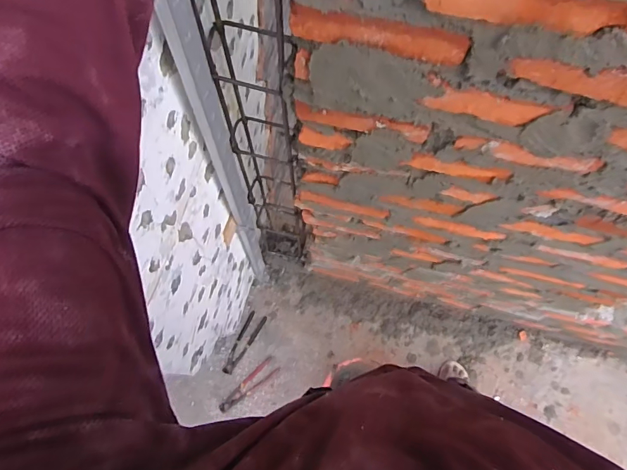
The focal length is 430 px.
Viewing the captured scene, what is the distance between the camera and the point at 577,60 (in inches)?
16.90

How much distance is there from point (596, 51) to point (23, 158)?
1.601 ft

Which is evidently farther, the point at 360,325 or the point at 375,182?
the point at 360,325

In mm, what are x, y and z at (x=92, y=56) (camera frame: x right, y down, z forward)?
(-113, -92, 217)

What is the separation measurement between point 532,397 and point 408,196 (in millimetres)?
1016

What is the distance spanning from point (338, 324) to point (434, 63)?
3.609ft

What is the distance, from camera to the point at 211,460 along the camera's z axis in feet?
0.73

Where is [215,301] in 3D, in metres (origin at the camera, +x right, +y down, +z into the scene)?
(-0.243, 0.165, 1.048)

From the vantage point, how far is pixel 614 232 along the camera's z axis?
72.2 cm

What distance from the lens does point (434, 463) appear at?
0.798ft

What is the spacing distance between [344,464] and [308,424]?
0.242ft

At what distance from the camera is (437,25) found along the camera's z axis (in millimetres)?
431

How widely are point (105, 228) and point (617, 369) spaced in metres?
1.70

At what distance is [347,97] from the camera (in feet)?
1.80

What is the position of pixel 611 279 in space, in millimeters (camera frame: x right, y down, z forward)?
(619, 93, 884)

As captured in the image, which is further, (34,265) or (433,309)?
(433,309)

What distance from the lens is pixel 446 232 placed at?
2.814 feet

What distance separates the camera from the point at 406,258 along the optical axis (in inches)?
42.33

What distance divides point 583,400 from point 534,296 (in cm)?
54.6

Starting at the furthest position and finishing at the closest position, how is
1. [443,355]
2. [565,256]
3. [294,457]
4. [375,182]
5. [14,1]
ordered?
[443,355]
[565,256]
[375,182]
[294,457]
[14,1]

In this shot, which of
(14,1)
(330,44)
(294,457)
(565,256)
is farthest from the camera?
(565,256)

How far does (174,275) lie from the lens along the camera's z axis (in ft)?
2.41

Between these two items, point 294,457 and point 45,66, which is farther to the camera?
point 294,457
